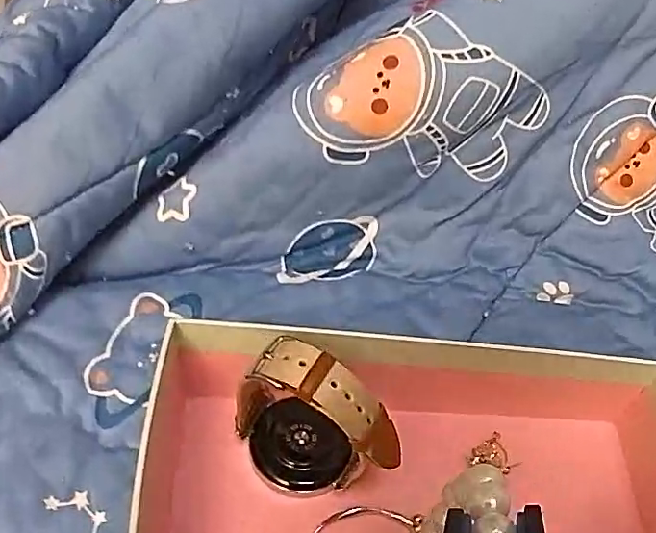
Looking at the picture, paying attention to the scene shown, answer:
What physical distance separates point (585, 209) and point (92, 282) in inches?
9.90

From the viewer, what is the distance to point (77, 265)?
0.863 ft

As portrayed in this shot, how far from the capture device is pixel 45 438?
20.9cm

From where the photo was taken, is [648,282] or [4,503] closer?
[4,503]

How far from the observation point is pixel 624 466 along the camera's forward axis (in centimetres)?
22.7

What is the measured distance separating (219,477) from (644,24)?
0.28 m

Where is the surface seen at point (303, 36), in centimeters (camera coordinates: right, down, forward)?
(-1.9, -12.1, 29.7)

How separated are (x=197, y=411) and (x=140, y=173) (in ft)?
0.33

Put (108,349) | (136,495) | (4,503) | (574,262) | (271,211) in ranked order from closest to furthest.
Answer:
(136,495) → (4,503) → (108,349) → (271,211) → (574,262)

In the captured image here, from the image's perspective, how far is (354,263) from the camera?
29.4 centimetres

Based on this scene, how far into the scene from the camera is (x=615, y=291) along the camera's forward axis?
29.6 cm

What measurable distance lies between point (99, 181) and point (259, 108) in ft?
0.27

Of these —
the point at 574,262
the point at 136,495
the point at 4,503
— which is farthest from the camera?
the point at 574,262

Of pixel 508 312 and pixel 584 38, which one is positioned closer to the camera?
pixel 584 38

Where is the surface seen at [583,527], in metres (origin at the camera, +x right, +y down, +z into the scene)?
(0.101, 0.106, 0.207)

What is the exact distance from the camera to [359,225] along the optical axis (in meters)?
0.29

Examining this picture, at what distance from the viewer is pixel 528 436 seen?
23.5cm

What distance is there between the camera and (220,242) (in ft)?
0.90

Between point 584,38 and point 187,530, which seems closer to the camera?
point 187,530

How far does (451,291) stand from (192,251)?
0.13 m

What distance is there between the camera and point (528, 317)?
0.28m

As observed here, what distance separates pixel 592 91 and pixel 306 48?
148mm

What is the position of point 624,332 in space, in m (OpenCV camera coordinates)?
(0.155, 0.032, 0.280)
